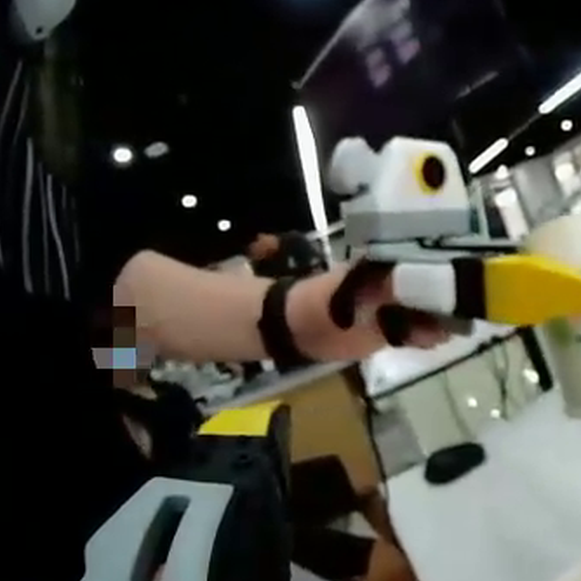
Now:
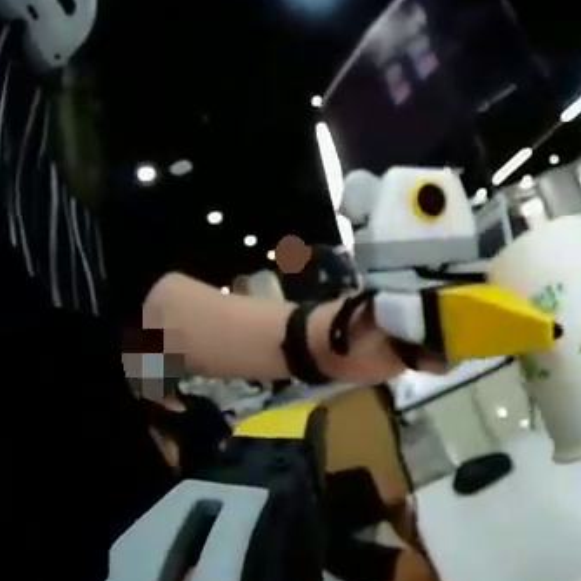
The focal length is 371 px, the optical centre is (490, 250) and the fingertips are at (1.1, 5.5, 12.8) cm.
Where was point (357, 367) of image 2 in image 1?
[345, 345]
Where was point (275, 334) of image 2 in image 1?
[252, 312]
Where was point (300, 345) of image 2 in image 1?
[277, 323]
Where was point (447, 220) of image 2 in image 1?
[446, 193]
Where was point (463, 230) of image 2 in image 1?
[459, 205]
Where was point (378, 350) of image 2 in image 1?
[369, 326]
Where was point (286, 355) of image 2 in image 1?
[262, 335]
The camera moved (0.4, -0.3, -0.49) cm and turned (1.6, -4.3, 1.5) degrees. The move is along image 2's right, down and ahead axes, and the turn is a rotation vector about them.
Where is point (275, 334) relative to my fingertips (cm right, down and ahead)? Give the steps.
Match in image 1: (252, 312)
Lens distortion: too large to triangulate
Estimated depth ≈ 27.9 cm
Right of the camera ≈ -18.8 cm
Down from the camera ≈ 7.4 cm
Offset = (right, down, depth) − fingertips = (-18.8, 7.4, 27.9) − (1.1, 5.5, 12.8) = (-19.9, 1.9, 15.1) cm
Would the fingertips close on that exact spot? no
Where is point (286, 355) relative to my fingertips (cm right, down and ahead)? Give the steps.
Match in image 1: (262, 335)
Lens distortion: too large to triangulate
Estimated depth ≈ 27.3 cm
Right of the camera ≈ -17.5 cm
Down from the camera ≈ 9.0 cm
Offset = (right, down, depth) − fingertips = (-17.5, 9.0, 27.3) − (1.1, 5.5, 12.8) = (-18.6, 3.5, 14.5) cm
Would the fingertips close on that exact spot? no
